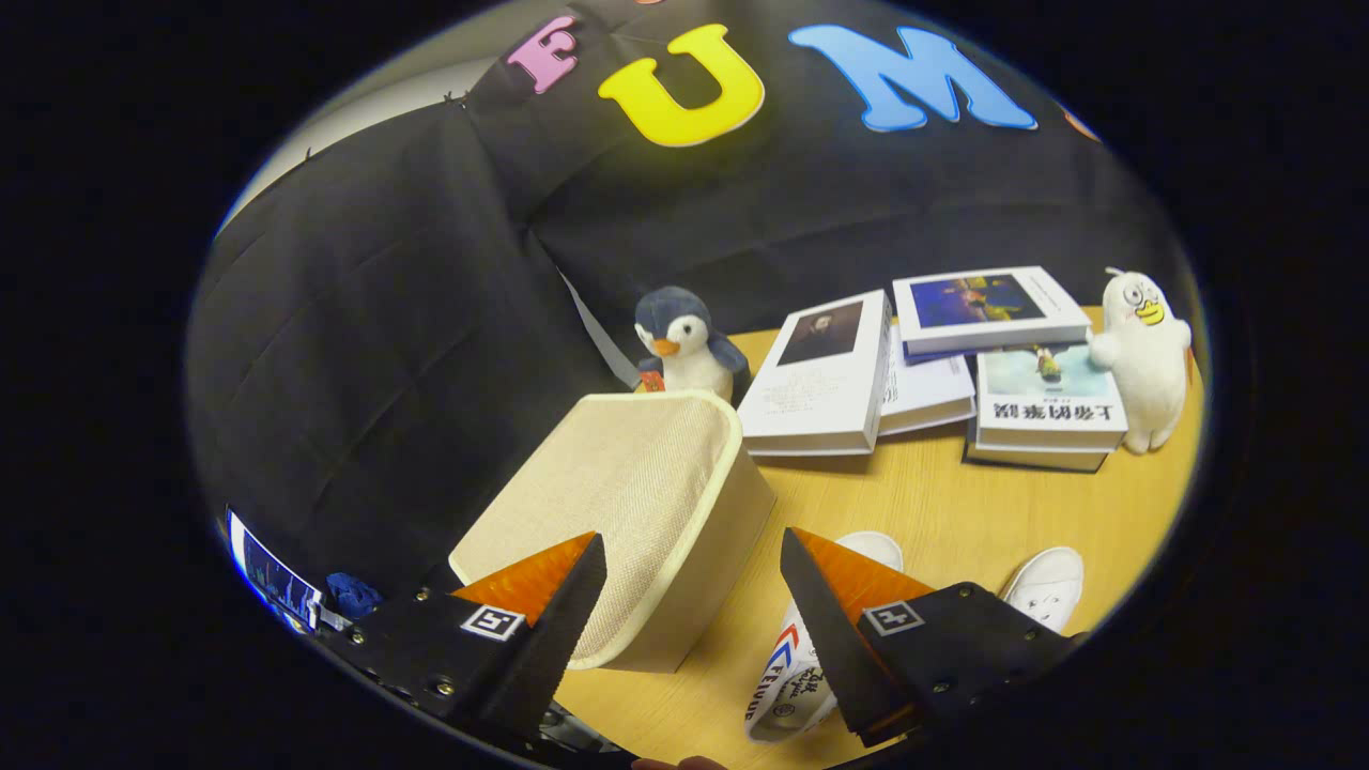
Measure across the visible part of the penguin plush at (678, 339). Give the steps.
Real span ≈ 14.7 cm
Edge pixels: (636, 329), (745, 357)
Span in pixels = √((745 − 636)² + (357 − 329)²) = 113 px
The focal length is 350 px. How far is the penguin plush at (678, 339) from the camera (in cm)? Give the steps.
Distance = focal length × real span / span in pixels = 350 × 14.7 / 113 = 45.5 cm
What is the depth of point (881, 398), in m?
0.310
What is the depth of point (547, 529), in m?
0.240
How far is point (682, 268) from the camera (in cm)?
72.6
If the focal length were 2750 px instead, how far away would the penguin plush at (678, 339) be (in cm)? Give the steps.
Distance = focal length × real span / span in pixels = 2750 × 14.7 / 113 = 357.7 cm
